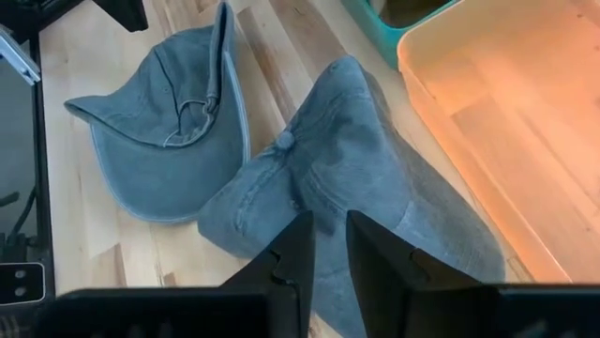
Horizontal alignment with the teal bin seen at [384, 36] requires moving which way, left or right? Answer: right
So if I just push forward from here, do I pass within 28 millimeters of the grey hat seen at [338, 165]? Answer: yes
Before grasping the denim hat seen at [170, 123], does the gripper need to go left? Answer: yes
up or down in the cam view to aim at the teal bin Answer: up
What's the approach-axis offset to the denim hat seen at [170, 123] from the fingertips? Give it in mm. Leave out the unit. Answer: 231
